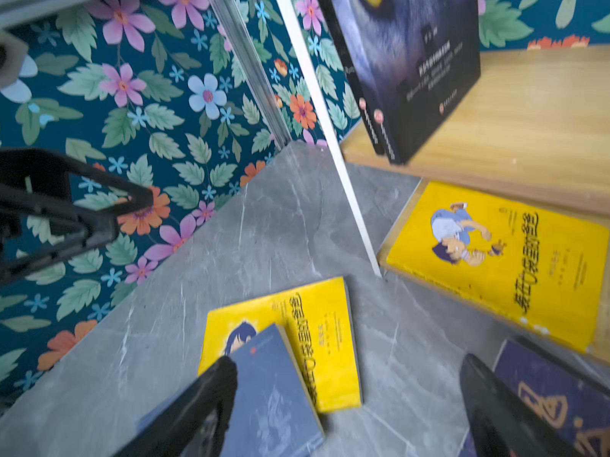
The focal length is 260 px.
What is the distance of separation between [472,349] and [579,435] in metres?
0.099

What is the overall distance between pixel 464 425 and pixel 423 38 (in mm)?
213

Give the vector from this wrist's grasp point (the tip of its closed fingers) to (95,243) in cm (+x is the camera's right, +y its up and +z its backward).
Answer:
(-13.3, 4.0, -7.5)

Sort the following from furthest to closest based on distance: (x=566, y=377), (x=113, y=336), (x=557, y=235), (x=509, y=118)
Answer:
(x=113, y=336) > (x=557, y=235) > (x=566, y=377) > (x=509, y=118)

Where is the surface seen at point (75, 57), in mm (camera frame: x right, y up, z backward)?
(-366, 262, -476)

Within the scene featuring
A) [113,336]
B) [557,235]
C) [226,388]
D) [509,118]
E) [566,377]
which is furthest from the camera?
[113,336]

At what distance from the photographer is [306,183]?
0.584 meters

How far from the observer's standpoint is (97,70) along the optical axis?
1.631ft

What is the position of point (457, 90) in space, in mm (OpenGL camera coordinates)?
(134, 114, -206)

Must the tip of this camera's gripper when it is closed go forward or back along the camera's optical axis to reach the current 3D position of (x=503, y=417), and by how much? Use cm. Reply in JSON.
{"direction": "back", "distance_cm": 3.4}

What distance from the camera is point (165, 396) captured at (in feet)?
1.286

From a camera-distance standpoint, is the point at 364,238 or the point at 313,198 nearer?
the point at 364,238

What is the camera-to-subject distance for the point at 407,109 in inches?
6.97

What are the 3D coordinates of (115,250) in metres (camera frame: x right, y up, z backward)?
(-0.379, -0.040, -0.596)

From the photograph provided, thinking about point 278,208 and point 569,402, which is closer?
point 569,402

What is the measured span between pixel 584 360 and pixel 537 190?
220mm

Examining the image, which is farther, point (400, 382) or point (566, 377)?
point (400, 382)

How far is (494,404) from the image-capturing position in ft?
0.211

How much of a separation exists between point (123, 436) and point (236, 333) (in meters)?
0.175

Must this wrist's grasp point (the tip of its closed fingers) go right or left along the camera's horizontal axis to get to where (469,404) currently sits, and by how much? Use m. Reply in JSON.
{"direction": "right", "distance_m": 0.039}

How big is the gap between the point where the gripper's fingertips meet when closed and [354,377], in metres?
0.230

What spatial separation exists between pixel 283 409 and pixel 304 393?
0.090 ft

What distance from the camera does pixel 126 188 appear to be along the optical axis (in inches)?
10.02

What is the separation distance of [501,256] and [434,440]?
0.194 meters

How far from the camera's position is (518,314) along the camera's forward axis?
23.1 cm

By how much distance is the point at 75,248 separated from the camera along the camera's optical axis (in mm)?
168

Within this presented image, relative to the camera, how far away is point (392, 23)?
0.155 meters
